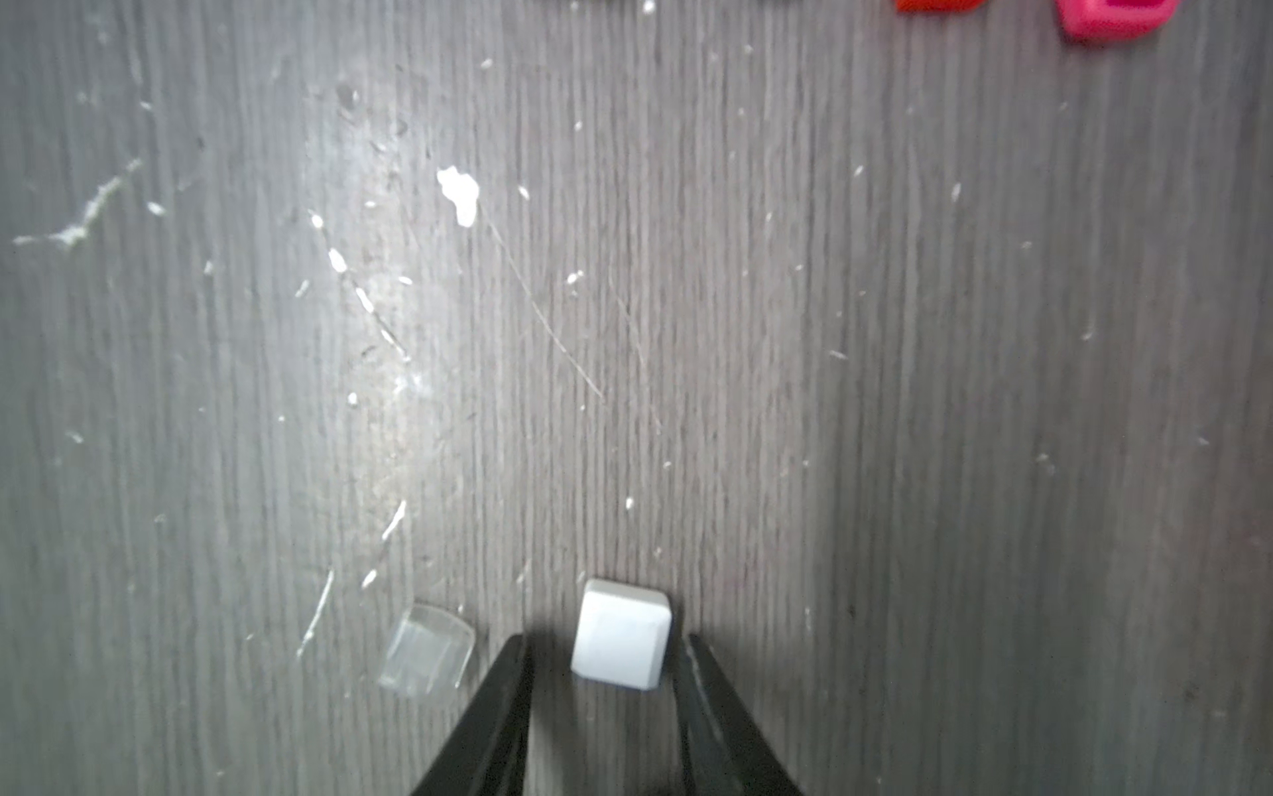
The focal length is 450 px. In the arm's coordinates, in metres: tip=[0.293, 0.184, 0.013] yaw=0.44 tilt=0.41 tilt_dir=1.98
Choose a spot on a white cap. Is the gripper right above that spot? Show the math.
White cap: pixel (620, 637)
Going straight down, the gripper lands at: (615, 656)
Gap right in the picture ≈ 0.001 m
Gap up in the picture ≈ 0.006 m
Picture right, in the arm's axes = (cos(yaw), sin(yaw)) = (cos(0.44), sin(0.44)) = (0.905, 0.426)
Picture up, in the arm's axes = (-sin(yaw), cos(yaw)) = (-0.426, 0.905)
Move = gap right × picture right + gap up × picture up = 0.001 × (0.905, 0.426) + 0.006 × (-0.426, 0.905) = (-0.002, 0.006) m
New position = tip + move = (0.293, 0.184) + (-0.002, 0.006) = (0.291, 0.190) m
Length of the move = √((-0.002)² + 0.006²) = 0.006 m
Lined up (within 0.02 m)? 0.006 < 0.02, so yes
